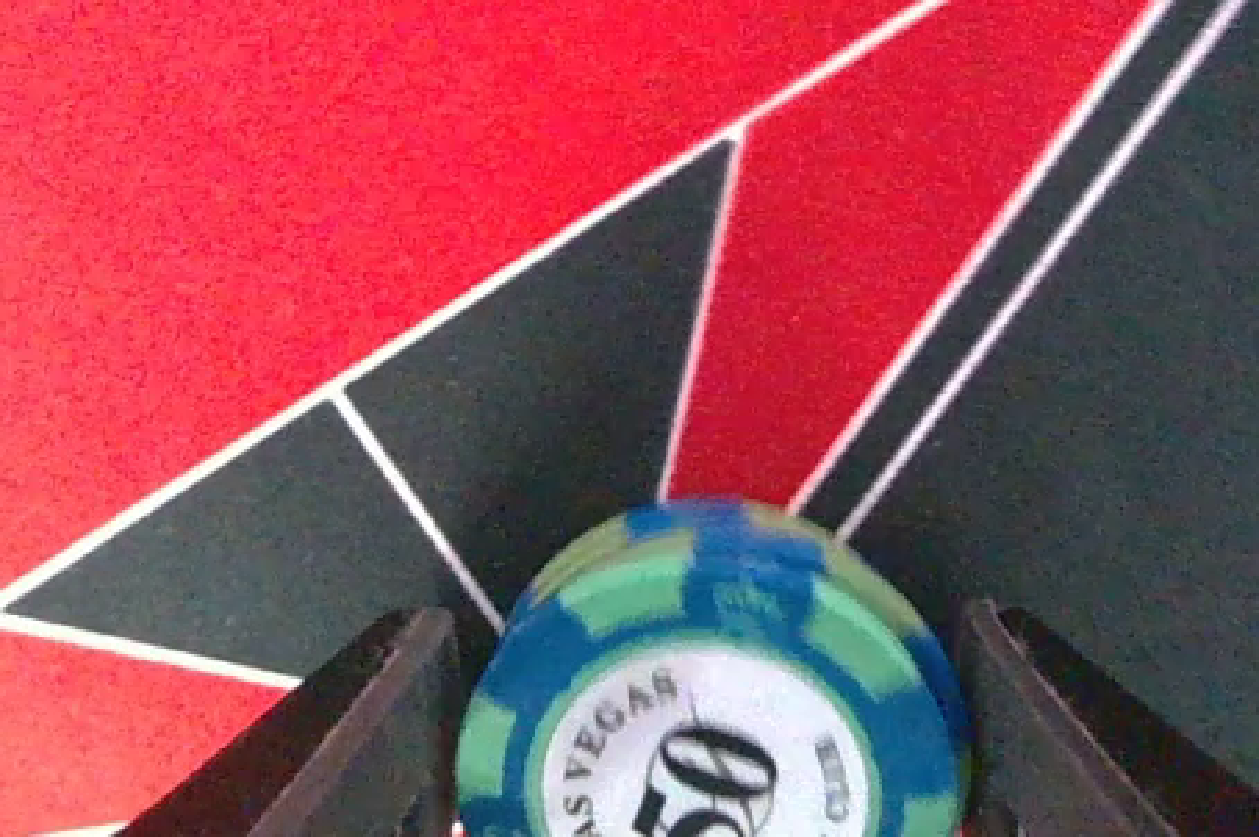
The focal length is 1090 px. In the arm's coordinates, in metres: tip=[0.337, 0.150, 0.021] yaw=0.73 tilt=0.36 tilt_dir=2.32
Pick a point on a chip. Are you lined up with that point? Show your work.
Chip: pixel (708, 752)
Where the gripper would land: (705, 672)
Gap right in the image ~ 0.000 m
Gap up in the image ~ -0.001 m
Image right, in the arm's axes = (cos(yaw), sin(yaw)) = (cos(0.73), sin(0.73)) = (0.745, 0.667)
Image up, in the arm's axes = (-sin(yaw), cos(yaw)) = (-0.667, 0.745)
Move = gap right * image right + gap up * image up = 0.000 * (0.745, 0.667) + (-0.001) * (-0.667, 0.745) = (0.001, -0.001) m
Goal = tip + move = (0.337, 0.150) + (0.001, -0.001) = (0.338, 0.149) m
Distance to move = sqrt(0.001**2 + (-0.001)**2) = 0.001 m
Lined up (within 0.02 m)? 0.001 < 0.02, so yes
